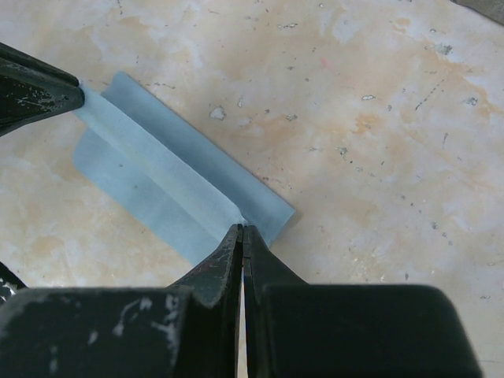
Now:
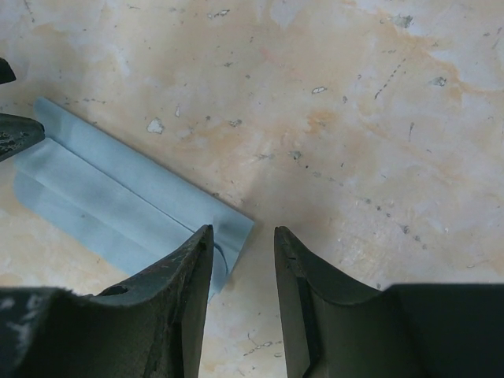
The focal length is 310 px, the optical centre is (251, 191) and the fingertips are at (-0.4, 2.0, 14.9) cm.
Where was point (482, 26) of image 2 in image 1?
out of view
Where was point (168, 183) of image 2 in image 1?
[222, 165]
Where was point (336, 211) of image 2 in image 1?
[374, 204]
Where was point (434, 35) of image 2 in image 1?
[469, 63]
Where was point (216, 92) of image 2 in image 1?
[278, 90]
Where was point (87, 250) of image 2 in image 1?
[133, 220]
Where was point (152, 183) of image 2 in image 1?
[208, 163]
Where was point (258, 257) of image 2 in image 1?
[298, 239]
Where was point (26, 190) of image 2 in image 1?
[85, 159]
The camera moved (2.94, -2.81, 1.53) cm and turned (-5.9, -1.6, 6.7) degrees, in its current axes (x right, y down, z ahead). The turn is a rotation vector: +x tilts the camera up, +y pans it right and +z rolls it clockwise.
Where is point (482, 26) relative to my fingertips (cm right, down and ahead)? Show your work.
In image 1: out of view, so can't triangulate
Depth ~ 13.1 cm
Right of the camera ~ 9.9 cm
Down from the camera ~ -7.1 cm
Offset = (right, down, depth) - fingertips = (9.9, -7.1, 13.1) - (-0.4, 2.0, 14.9) = (10.3, -9.1, -1.8) cm
Between the fingers? no
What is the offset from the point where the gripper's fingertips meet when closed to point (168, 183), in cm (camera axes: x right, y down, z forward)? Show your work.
In image 1: (222, 165)
Lens distortion: small
Without the rotation = (222, 165) rotated by (5.9, 1.6, -6.7) degrees = (226, 136)
Parallax in x = 226 - 168 = 58 px
Pixels from centre = 226 - 251 = -25 px
Depth = (focal length * move right - pixels from centre * move ahead) / parallax = (310 * 2.94 - (-25) * 1.53) / 58 = (911.4 - (-38.25)) / 58 = 949.65 / 58 = 16.4 cm
Right of the camera = (x - centre x) * depth / focal length = (168 - 251) * 16.4 / 310 = -4.4 cm
Down from the camera = (y - centre y) * depth / focal length = (183 - 191) * 16.4 / 310 = -0.4 cm
Offset = (right, down, depth) - fingertips = (-4.4, -0.4, 16.4) - (-0.4, 2.0, 14.9) = (-4.0, -2.4, 1.5) cm
Between the fingers? no
